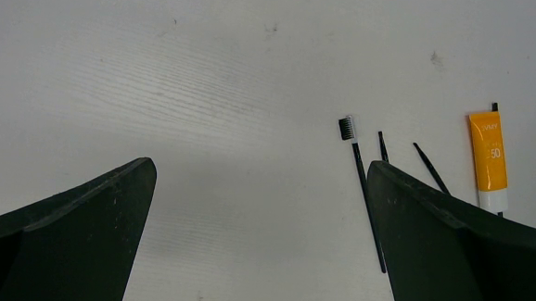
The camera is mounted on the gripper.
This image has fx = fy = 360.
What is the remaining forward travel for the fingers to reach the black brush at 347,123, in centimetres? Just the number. 15.8
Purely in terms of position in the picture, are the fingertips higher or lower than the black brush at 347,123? Lower.
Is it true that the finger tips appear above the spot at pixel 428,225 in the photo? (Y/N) Y.
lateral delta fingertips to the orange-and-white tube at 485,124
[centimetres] 24.5 right
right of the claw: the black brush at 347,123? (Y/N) Y.
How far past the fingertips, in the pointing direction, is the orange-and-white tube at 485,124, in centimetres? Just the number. 18.2
